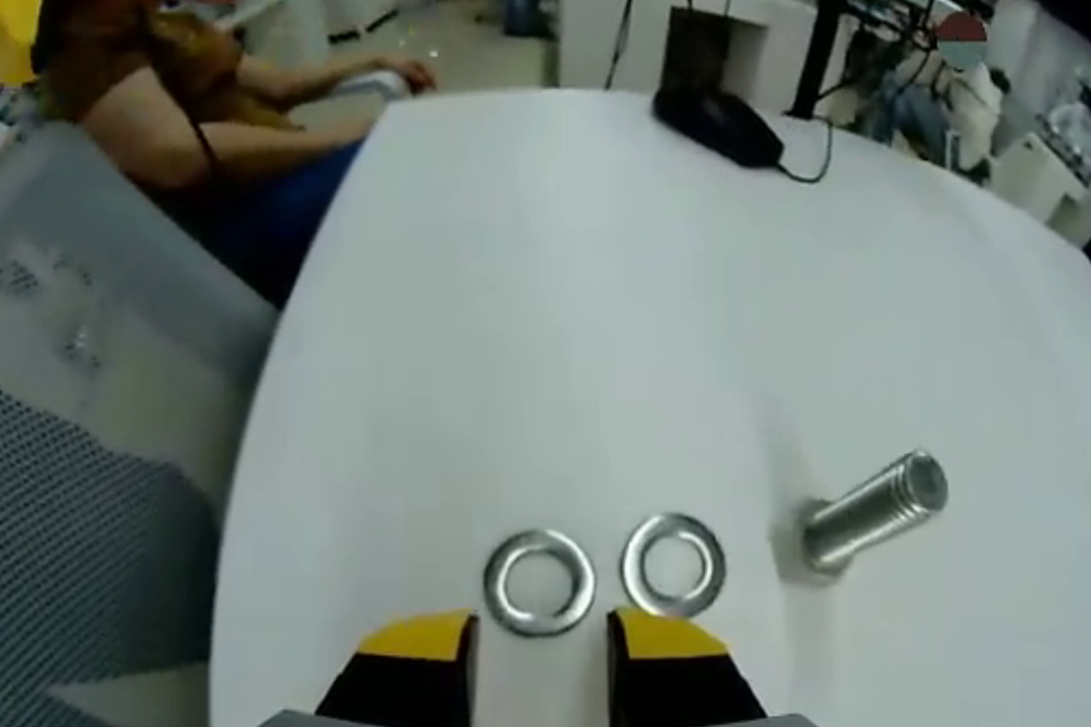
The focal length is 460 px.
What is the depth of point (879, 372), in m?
0.178
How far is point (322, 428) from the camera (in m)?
0.174
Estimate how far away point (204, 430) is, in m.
0.177
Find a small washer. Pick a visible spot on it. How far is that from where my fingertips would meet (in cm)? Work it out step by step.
Where the fingertips would meet: pixel (538, 623), depth ≈ 12.5 cm
Small washer: pixel (534, 543), depth ≈ 14.9 cm
Forward = object depth - fingertip depth = 14.9 - 12.5 = 2.4 cm
Right of the fingertips ≈ -0.1 cm
Down from the fingertips ≈ -1.8 cm
Distance = √(forward² + right² + down²) = √(2.4² + (-0.1)² + (-1.8)²) = 3.0 cm
